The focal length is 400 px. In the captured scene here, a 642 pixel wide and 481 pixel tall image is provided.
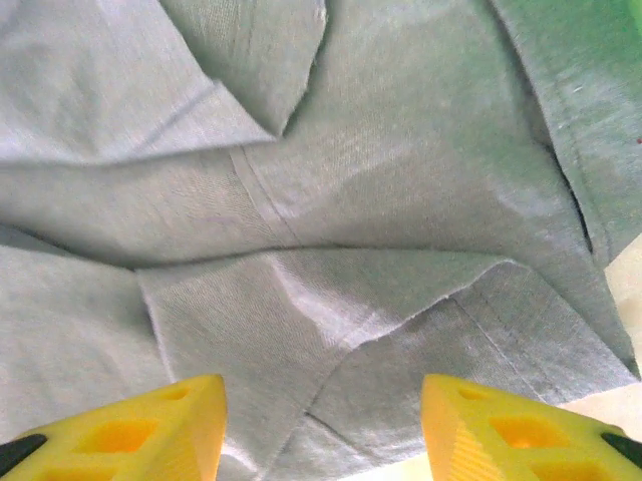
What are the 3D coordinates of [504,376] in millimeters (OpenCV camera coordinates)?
(70, 50, 149)

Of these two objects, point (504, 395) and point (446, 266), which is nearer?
point (504, 395)

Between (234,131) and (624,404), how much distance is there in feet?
0.585

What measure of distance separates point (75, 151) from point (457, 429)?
0.173m

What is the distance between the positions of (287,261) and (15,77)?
139 millimetres

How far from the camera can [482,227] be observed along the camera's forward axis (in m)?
0.145

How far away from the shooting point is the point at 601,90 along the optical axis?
0.426 ft

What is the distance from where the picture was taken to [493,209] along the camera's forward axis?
0.469 ft

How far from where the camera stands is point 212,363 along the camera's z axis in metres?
0.163

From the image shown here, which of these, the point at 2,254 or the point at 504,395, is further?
the point at 2,254

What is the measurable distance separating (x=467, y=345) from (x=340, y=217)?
69 mm

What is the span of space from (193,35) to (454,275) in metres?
0.139

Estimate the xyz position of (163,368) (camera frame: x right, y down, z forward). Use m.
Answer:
(-0.068, 0.053, 0.168)

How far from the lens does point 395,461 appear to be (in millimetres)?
165

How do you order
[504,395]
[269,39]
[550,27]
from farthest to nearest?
[269,39] → [550,27] → [504,395]

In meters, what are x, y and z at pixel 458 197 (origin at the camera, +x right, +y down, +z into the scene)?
(0.051, -0.017, 0.145)

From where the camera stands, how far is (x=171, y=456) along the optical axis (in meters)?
0.062

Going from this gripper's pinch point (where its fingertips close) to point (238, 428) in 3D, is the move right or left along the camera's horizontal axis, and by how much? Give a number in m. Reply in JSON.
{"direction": "left", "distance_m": 0.035}

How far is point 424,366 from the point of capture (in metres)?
0.155

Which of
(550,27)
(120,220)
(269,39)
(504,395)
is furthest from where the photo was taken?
(120,220)

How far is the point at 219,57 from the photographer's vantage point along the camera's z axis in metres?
0.157

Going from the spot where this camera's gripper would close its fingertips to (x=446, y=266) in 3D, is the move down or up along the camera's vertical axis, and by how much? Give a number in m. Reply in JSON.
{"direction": "up", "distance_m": 0.027}

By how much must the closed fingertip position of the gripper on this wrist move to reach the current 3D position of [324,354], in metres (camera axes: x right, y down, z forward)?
(0.001, 0.011, 0.072)

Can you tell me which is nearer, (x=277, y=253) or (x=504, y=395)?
(x=504, y=395)

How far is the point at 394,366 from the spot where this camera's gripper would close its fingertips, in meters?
0.073

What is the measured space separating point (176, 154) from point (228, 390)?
10.1 cm

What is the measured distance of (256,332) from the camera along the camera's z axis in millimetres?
169
